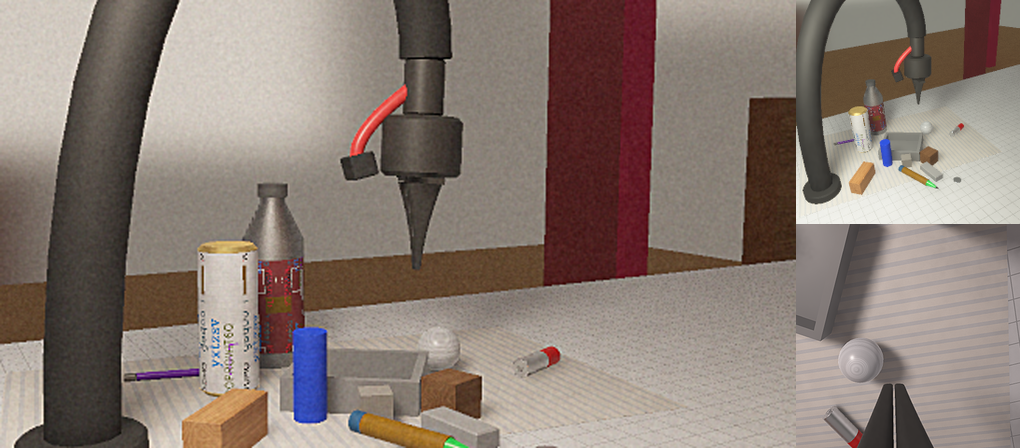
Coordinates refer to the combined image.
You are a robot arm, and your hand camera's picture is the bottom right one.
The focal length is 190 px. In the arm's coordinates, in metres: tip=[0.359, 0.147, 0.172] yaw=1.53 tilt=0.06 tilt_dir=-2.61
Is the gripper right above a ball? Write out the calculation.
Ball: at (860, 360)
Going straight down, the gripper lands at: (895, 338)
Error right in the picture ≈ -0.030 m
Error up in the picture ≈ -0.007 m
Picture right, in the arm's axes = (cos(yaw), sin(yaw)) = (cos(1.53), sin(1.53)) = (0.041, 0.999)
Picture up, in the arm's axes = (-sin(yaw), cos(yaw)) = (-0.999, 0.041)
Move = error right * picture right + error up * picture up = -0.030 * (0.041, 0.999) + (-0.007) * (-0.999, 0.041) = (0.006, -0.030) m
New position = tip + move = (0.359, 0.147) + (0.006, -0.030) = (0.365, 0.117) m
Distance to move = sqrt(0.006^2 + (-0.030)^2) = 0.031 m
Lined up (within 0.02 m)? 0.031 >= 0.02, so no
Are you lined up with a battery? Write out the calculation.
Battery: at (843, 426)
Going straight down, the gripper lands at: (895, 338)
Error right in the picture ≈ -0.060 m
Error up in the picture ≈ -0.097 m
Picture right, in the arm's axes = (cos(yaw), sin(yaw)) = (cos(1.53), sin(1.53)) = (0.041, 0.999)
Picture up, in the arm's axes = (-sin(yaw), cos(yaw)) = (-0.999, 0.041)
Move = error right * picture right + error up * picture up = -0.060 * (0.041, 0.999) + (-0.097) * (-0.999, 0.041) = (0.094, -0.064) m
New position = tip + move = (0.359, 0.147) + (0.094, -0.064) = (0.453, 0.083) m
Distance to move = sqrt(0.094^2 + (-0.064)^2) = 0.114 m
Lined up (within 0.02 m)? 0.114 >= 0.02, so no
